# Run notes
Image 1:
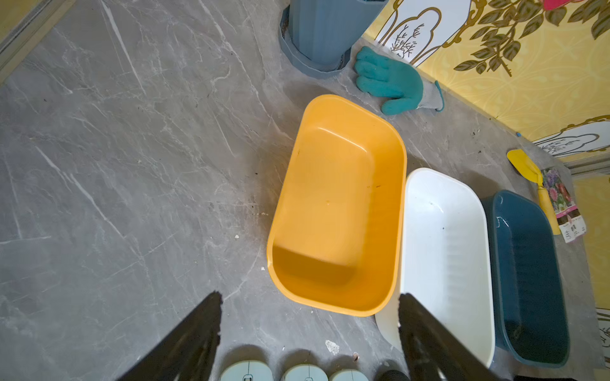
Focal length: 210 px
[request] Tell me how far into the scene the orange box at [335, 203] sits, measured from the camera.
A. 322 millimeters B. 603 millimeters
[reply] A.
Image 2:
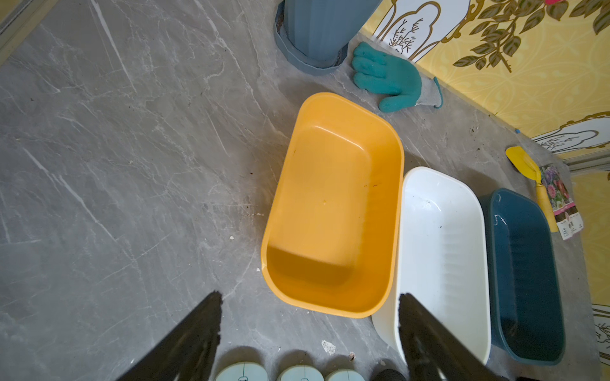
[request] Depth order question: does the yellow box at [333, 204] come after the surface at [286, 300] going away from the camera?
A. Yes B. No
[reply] A.
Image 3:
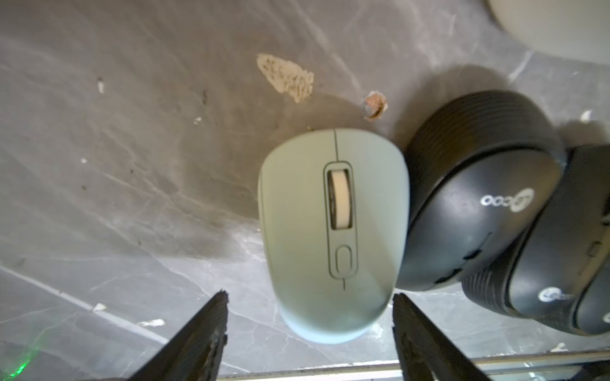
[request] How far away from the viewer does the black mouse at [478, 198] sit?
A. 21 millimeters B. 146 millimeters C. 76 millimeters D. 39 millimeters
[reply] C.
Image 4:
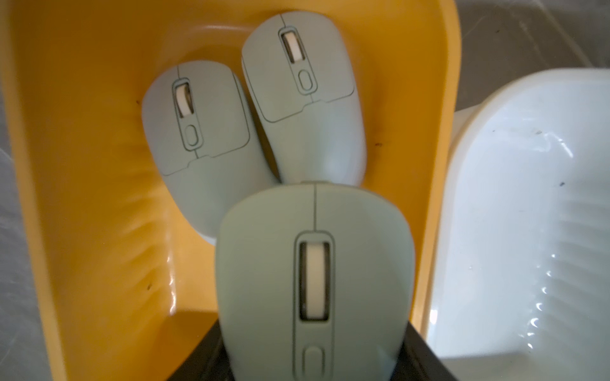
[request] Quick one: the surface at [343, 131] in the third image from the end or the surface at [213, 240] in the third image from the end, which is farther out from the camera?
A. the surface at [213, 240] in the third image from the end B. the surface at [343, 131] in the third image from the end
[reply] B.
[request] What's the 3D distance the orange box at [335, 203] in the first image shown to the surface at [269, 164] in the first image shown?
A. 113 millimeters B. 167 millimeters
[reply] A.
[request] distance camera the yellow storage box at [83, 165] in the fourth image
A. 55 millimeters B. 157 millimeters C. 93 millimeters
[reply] C.
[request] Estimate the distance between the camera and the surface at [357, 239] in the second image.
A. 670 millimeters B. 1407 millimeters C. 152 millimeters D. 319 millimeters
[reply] D.
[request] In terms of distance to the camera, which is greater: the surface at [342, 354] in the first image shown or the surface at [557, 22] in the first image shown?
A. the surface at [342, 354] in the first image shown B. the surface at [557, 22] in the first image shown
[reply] B.
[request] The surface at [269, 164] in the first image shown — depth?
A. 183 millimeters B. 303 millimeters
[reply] B.
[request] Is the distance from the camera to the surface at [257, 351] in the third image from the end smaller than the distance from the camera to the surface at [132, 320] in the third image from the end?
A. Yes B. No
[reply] B.
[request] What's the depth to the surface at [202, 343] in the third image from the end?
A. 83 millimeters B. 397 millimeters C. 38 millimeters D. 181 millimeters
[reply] A.
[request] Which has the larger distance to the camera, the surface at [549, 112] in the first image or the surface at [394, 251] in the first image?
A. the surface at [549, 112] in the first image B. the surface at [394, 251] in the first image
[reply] A.
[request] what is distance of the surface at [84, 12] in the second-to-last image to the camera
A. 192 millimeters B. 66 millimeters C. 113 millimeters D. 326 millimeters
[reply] B.
